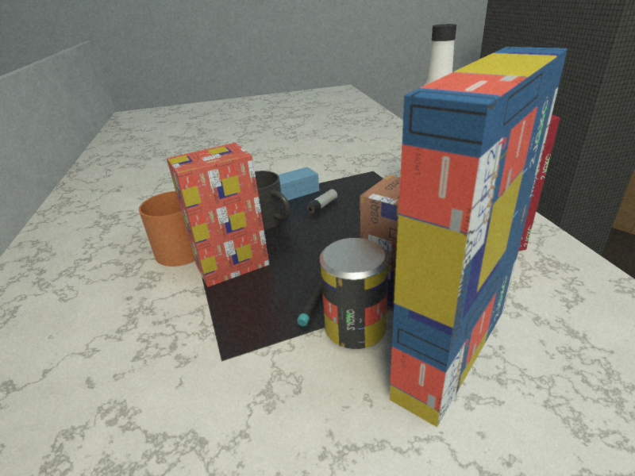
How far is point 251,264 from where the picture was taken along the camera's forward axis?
0.600 metres

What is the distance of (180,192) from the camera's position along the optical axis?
51.4cm

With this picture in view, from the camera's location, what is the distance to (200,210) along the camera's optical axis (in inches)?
20.56

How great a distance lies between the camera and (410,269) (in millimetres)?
311

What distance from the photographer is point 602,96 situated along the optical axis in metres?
1.380

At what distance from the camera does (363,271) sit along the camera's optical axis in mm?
408

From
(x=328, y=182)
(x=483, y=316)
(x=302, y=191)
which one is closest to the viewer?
(x=483, y=316)

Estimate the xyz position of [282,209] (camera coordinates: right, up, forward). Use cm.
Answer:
(-6.3, 5.0, 72.2)

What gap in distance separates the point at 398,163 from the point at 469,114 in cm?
70.5

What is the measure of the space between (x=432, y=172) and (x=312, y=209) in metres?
0.481

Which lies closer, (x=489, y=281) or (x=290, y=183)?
(x=489, y=281)

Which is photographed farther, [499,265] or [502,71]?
[499,265]

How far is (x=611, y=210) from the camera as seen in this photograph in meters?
1.670

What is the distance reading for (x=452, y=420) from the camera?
1.270 feet

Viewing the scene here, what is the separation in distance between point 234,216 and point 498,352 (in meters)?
0.364

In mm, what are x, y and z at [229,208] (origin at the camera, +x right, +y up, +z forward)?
(-117, 40, 541)

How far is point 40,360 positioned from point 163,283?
173 mm
